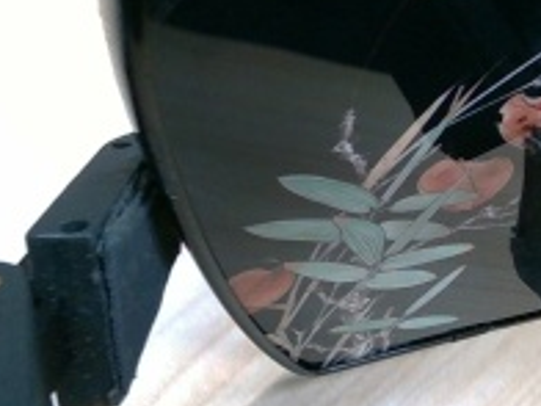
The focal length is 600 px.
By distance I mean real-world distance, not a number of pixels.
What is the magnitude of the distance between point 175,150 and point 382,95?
1.12 inches

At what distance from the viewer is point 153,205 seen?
8.9cm

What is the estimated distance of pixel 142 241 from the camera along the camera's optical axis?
0.086 metres

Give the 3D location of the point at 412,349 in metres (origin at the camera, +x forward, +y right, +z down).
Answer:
(0.166, 0.040, 0.041)

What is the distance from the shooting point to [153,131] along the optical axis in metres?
0.074

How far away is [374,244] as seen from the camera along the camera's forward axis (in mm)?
106

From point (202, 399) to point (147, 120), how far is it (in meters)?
0.095

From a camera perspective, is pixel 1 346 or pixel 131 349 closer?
pixel 1 346

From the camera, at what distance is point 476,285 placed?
0.144 m

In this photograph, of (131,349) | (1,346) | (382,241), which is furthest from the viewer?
(382,241)

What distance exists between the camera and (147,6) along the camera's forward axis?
0.201 feet

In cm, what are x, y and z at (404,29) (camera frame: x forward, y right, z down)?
(7.7, 1.8, -2.3)

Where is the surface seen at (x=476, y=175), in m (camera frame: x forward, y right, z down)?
(0.100, 0.035, -0.005)

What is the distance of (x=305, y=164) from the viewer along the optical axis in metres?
0.085

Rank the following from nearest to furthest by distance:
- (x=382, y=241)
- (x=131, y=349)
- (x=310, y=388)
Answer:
(x=131, y=349) < (x=382, y=241) < (x=310, y=388)

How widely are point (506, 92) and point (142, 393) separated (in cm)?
10.7

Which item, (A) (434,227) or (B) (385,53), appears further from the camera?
(A) (434,227)

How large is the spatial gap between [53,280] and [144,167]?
2.3 cm

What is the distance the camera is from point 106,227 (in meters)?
0.077

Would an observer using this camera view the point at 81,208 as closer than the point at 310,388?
Yes

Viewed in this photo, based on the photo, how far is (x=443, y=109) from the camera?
91mm

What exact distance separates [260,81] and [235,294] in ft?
0.142
